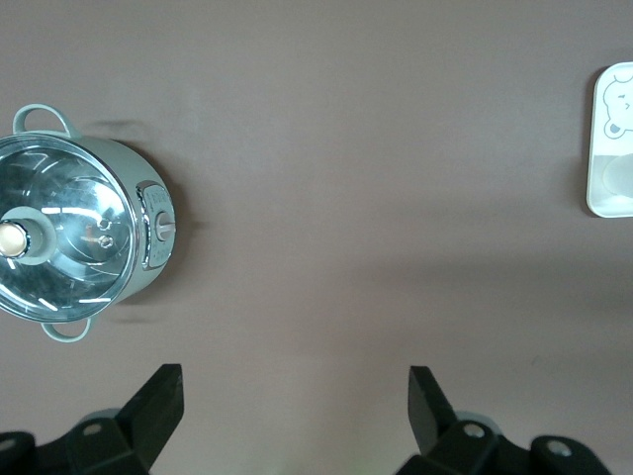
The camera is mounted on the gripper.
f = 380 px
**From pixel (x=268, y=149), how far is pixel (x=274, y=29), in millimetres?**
About 171 mm.

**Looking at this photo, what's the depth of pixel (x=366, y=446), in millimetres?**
About 670 mm.

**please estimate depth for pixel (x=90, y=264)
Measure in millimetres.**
About 561 mm.

